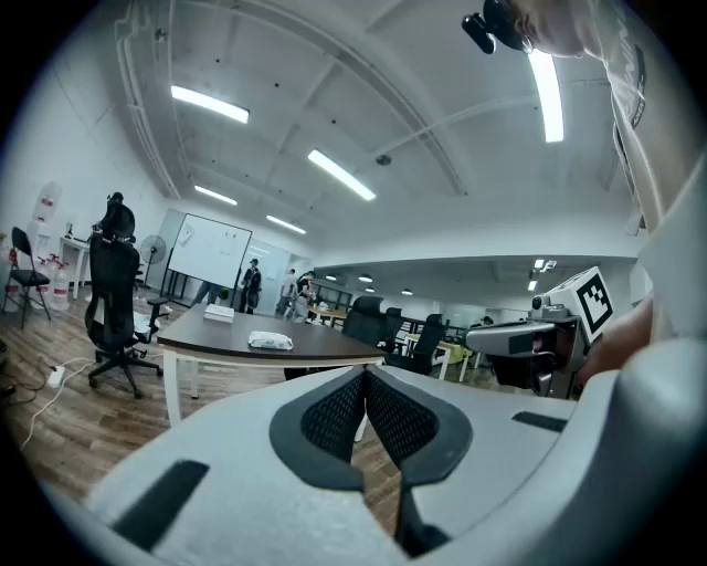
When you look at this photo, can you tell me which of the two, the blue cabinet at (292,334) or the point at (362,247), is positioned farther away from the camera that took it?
No blue cabinet visible
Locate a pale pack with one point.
(271,342)
